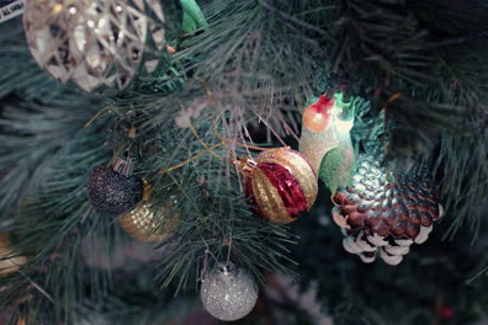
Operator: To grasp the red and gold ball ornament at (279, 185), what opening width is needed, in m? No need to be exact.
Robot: Around 0.05 m
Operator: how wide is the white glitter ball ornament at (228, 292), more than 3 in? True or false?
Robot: False
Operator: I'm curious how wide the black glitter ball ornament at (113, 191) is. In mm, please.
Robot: Around 37 mm
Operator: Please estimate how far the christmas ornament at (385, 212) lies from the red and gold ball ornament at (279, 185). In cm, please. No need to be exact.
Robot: Around 8 cm
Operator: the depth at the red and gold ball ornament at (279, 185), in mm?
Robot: Around 464 mm
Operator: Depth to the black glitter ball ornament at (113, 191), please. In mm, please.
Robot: Around 457 mm
